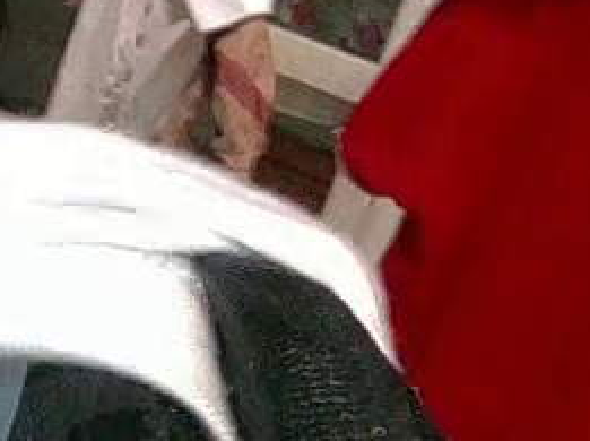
### Estimate the camera's range to point [193, 55]. (Unit: centimeters)
around 60.9 centimeters

### Estimate the camera's range to point [362, 118]. (Unit: centimeters)
around 76.8 centimeters

### Estimate the camera's range to point [77, 310]. (Unit: centimeters)
around 6.9 centimeters

### Estimate the camera's range to point [218, 134]. (Unit: centimeters)
around 59.0 centimeters

### Estimate the camera's range to point [168, 410]. (Unit: centimeters)
around 6.4 centimeters

